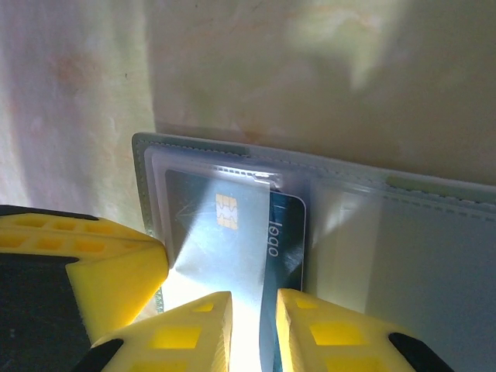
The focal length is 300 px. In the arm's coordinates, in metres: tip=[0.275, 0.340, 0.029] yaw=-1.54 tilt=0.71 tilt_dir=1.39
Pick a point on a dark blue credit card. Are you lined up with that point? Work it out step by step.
Dark blue credit card: pixel (284, 232)
Where the gripper would land if it went straight down: (268, 294)
Offset right in the picture ≈ 0.006 m
Offset up in the picture ≈ 0.023 m
Picture right, in the arm's axes = (cos(yaw), sin(yaw)) = (cos(-1.54), sin(-1.54)) = (0.031, -1.000)
Picture up, in the arm's axes = (-sin(yaw), cos(yaw)) = (1.000, 0.031)
Move = offset right × picture right + offset up × picture up = 0.006 × (0.031, -1.000) + 0.023 × (1.000, 0.031) = (0.023, -0.005) m
Goal = tip + move = (0.275, 0.340) + (0.023, -0.005) = (0.298, 0.335) m
Length of the move = √(0.023² + (-0.005)²) = 0.024 m
Lined up (within 0.02 m)? 0.024 ≥ 0.02, so no
